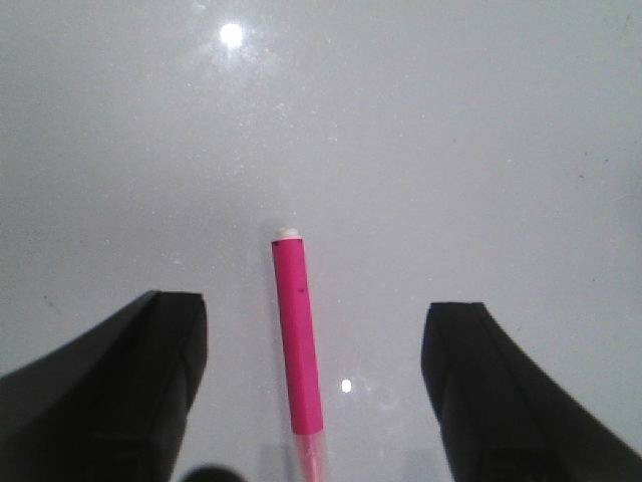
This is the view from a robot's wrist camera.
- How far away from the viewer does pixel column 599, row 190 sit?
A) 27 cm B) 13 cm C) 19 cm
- A
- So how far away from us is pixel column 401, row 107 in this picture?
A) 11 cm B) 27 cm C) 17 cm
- B
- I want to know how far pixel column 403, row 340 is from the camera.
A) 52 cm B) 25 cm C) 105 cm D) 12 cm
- B
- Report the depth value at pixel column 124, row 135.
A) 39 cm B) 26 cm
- B
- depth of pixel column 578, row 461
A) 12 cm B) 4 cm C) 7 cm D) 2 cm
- C
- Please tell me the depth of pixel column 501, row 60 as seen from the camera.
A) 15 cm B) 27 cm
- B
